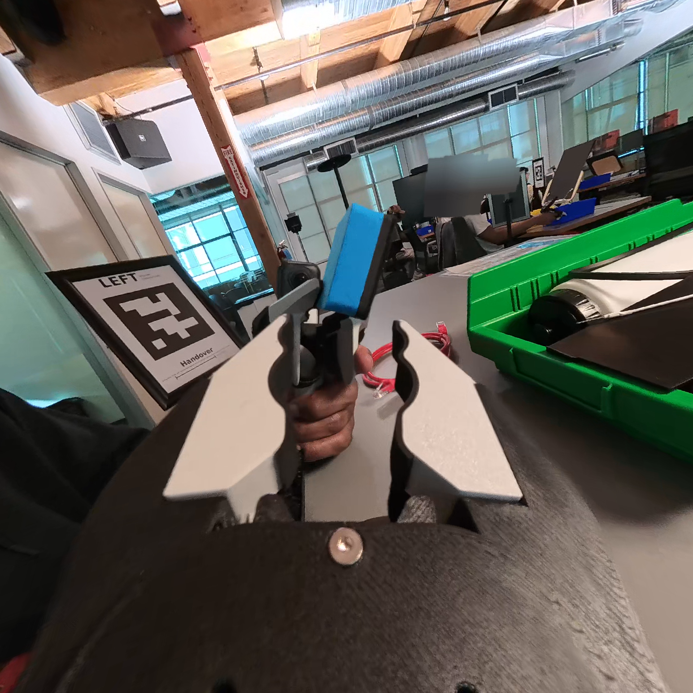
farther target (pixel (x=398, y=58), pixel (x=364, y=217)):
Pixel (x=398, y=58)
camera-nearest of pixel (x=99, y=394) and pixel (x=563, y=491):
Pixel (x=563, y=491)
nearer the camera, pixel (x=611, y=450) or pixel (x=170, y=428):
Pixel (x=170, y=428)
